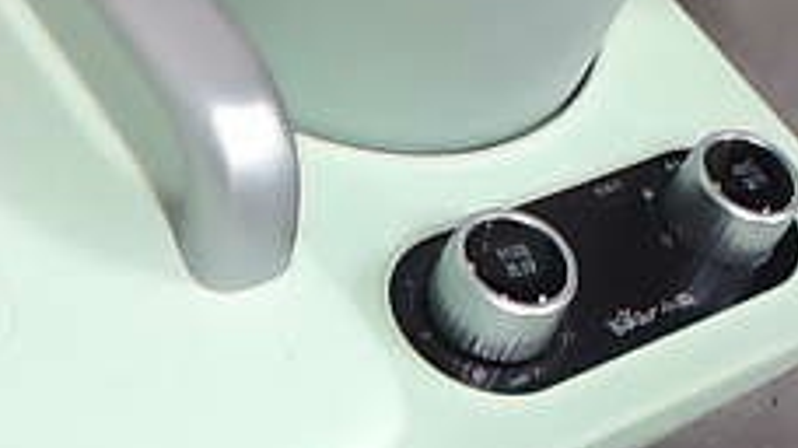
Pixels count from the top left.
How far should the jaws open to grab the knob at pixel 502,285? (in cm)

The knob at pixel 502,285: about 3.2 cm.

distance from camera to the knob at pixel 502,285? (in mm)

Estimated at 376 mm.

